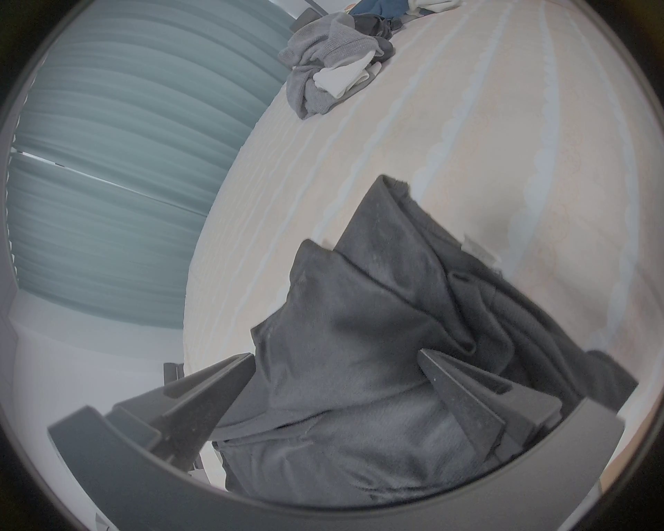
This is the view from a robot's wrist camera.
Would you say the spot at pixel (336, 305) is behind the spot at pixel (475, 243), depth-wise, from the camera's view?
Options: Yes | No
Yes
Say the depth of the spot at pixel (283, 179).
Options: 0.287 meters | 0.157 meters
0.287 meters
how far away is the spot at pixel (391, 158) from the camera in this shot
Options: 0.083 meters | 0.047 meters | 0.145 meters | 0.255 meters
0.145 meters
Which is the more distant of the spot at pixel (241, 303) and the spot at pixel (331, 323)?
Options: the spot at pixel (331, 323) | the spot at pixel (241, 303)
the spot at pixel (241, 303)
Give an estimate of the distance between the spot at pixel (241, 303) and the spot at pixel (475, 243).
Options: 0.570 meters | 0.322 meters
0.322 meters
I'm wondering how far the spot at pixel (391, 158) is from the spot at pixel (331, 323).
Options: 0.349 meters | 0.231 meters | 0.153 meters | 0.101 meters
0.153 meters
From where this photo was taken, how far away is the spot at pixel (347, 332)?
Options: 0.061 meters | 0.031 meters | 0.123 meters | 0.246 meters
0.123 meters
